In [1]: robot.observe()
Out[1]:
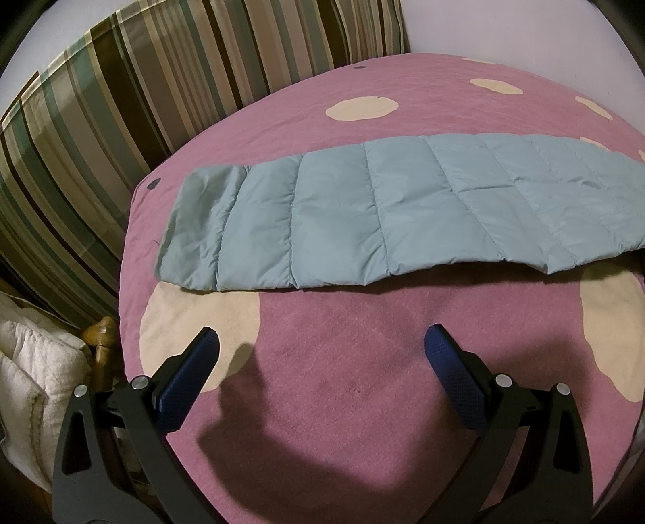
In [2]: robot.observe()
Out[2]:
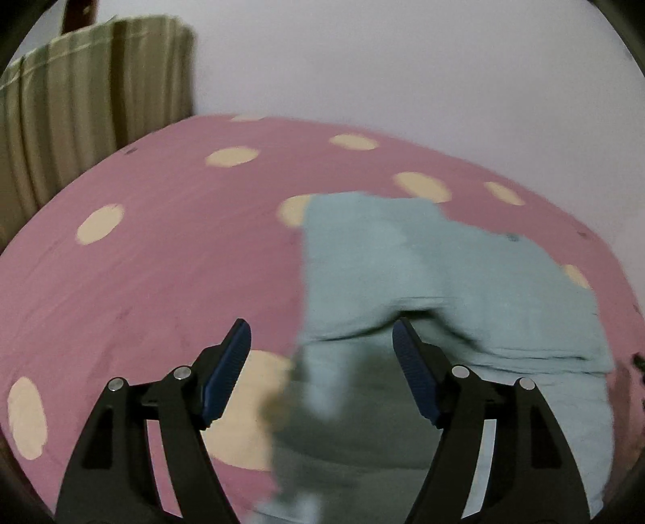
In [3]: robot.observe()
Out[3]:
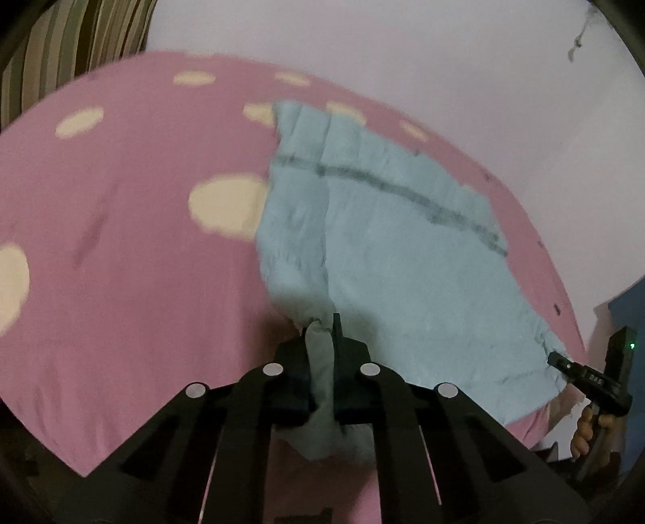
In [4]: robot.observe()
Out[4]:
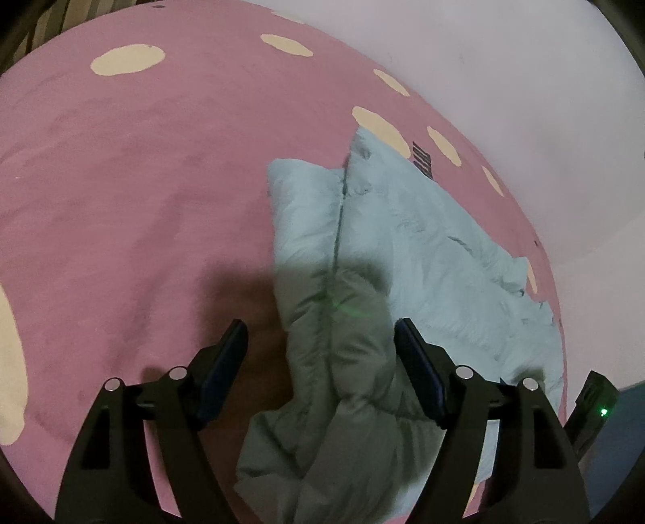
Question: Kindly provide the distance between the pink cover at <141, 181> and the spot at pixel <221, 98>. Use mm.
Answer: About 134 mm.

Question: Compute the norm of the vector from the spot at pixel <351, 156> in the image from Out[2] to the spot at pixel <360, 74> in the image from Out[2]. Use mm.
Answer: About 304 mm.

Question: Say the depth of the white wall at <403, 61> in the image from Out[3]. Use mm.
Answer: About 575 mm.

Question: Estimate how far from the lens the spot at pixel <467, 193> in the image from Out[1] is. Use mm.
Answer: About 127 mm.

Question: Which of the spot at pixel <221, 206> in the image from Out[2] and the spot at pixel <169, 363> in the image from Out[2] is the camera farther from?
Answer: The spot at pixel <221, 206> in the image from Out[2].

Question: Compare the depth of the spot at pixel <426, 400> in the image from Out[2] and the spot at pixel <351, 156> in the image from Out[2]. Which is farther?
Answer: The spot at pixel <351, 156> in the image from Out[2].

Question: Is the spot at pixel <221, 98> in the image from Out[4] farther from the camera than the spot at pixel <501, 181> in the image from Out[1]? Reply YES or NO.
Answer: YES.

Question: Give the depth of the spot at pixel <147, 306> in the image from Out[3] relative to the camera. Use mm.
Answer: About 145 mm.

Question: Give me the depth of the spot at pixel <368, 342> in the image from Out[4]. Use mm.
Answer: About 99 mm.

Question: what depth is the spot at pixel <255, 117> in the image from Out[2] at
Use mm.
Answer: About 647 mm.

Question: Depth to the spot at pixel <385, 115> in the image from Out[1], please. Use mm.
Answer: About 252 mm.

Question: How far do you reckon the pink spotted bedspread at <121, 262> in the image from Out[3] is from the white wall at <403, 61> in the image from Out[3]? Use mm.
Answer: About 899 mm.

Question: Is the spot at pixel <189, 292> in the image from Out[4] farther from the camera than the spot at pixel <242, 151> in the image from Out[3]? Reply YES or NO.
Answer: NO.

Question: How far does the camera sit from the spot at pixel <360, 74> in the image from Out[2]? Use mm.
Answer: About 521 mm.

